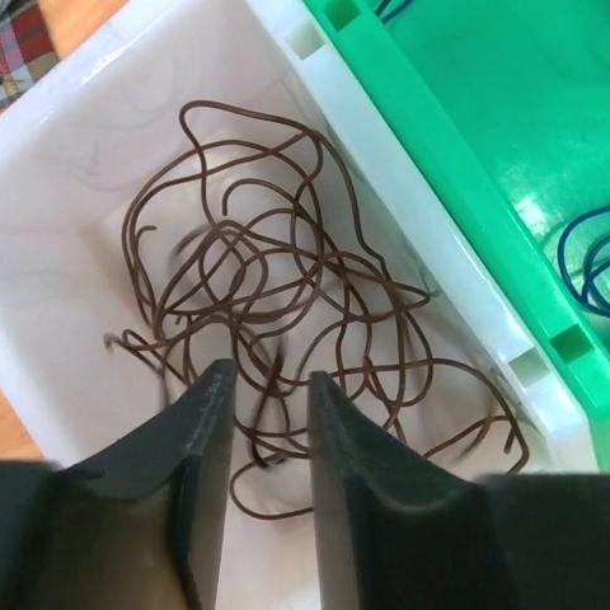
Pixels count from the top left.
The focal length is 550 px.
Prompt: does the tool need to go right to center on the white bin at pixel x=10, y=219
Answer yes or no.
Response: No

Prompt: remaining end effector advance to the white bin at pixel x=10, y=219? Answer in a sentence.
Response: The remaining forward travel before the fingers are even with the white bin at pixel x=10, y=219 is 4.2 centimetres.

